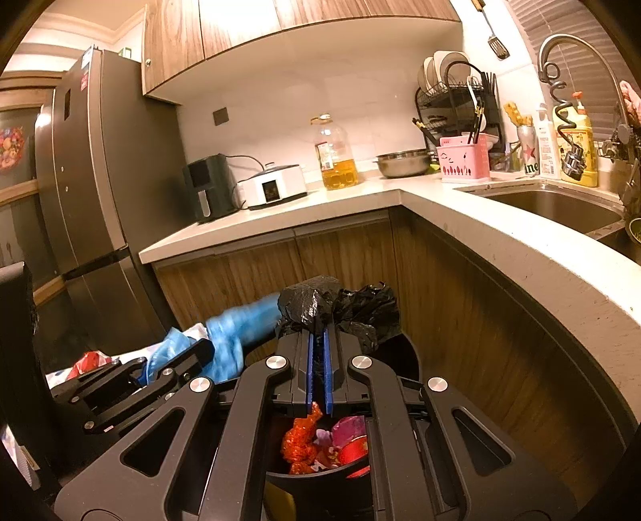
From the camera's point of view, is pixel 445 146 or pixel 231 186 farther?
pixel 231 186

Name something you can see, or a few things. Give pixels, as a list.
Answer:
- sink (553, 204)
- blue bag (236, 332)
- bin (303, 480)

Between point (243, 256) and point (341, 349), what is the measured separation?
737 mm

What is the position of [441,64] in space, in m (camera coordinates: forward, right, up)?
(0.640, 0.486, 0.747)

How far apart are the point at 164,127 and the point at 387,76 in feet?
3.99

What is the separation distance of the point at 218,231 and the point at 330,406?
760 mm

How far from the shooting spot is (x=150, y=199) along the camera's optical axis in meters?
0.90

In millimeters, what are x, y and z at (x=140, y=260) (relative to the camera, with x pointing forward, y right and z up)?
(795, -709, -22)

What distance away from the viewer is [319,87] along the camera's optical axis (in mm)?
1049

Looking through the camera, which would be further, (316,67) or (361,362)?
(316,67)

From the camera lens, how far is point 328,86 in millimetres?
1045

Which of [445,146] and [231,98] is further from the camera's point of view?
[231,98]

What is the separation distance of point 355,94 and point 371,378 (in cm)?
132.0

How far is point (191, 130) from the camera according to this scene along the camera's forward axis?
1.15 metres

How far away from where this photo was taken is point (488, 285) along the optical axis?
0.30 metres

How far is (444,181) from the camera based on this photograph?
0.63m

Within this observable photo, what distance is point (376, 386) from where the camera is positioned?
0.222 ft

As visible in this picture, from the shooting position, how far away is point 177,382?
11.1 centimetres
